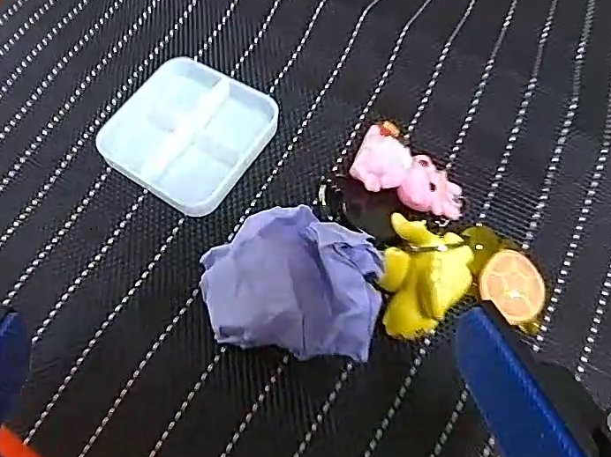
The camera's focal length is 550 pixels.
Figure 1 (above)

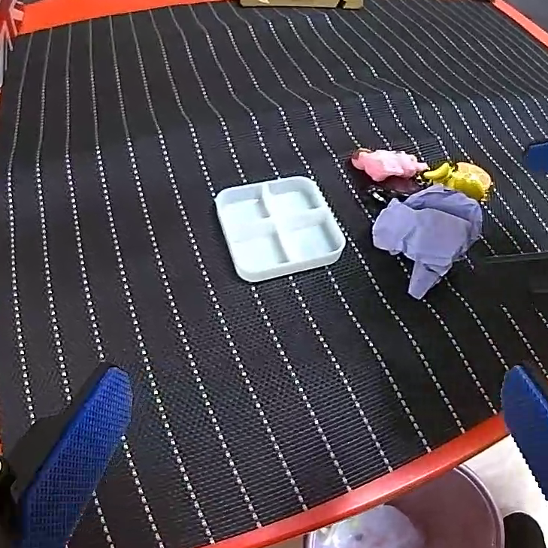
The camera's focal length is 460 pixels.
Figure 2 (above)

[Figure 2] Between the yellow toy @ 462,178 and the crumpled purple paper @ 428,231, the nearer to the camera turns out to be the crumpled purple paper.
